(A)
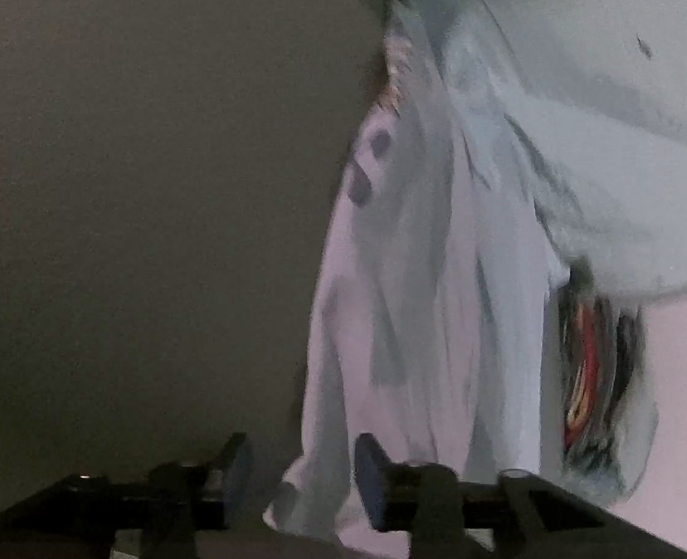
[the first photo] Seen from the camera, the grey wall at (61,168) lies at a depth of 0.133 meters.
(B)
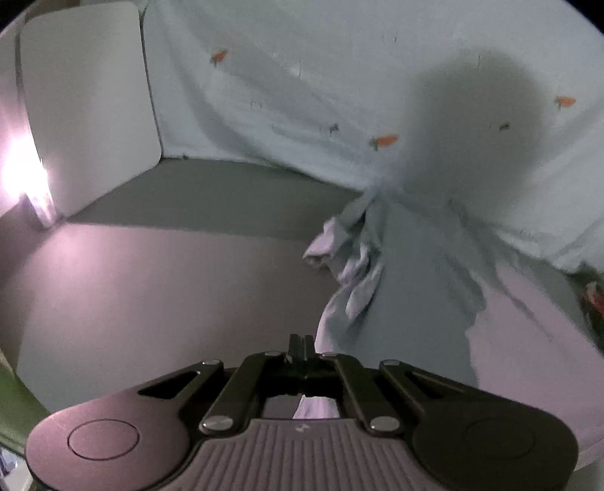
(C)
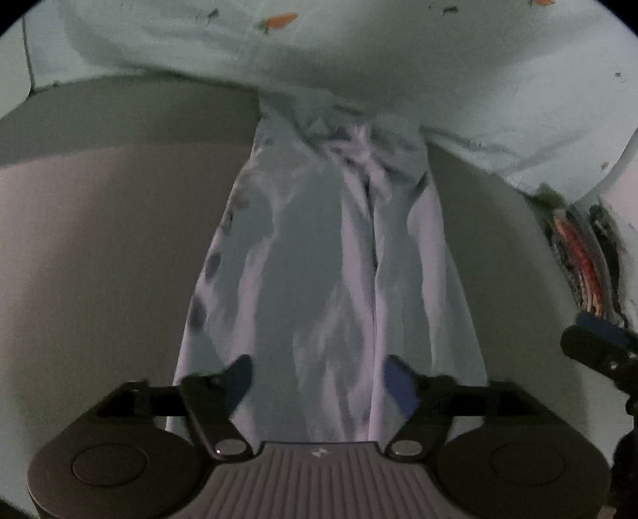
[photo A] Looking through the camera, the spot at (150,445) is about 0.137 meters away.
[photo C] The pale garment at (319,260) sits 0.252 meters from the camera.
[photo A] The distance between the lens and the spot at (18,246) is 0.116 meters.
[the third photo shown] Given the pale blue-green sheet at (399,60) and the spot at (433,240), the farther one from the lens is the pale blue-green sheet at (399,60).
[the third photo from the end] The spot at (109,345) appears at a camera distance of 0.135 meters.
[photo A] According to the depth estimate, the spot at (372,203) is 0.260 meters from the camera.
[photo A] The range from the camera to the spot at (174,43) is 0.187 meters.
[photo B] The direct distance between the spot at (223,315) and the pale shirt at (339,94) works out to 0.560 meters.
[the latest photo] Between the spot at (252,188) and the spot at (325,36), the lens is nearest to the spot at (252,188).
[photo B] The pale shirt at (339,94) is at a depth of 0.571 meters.
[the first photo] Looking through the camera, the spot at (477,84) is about 0.513 meters away.
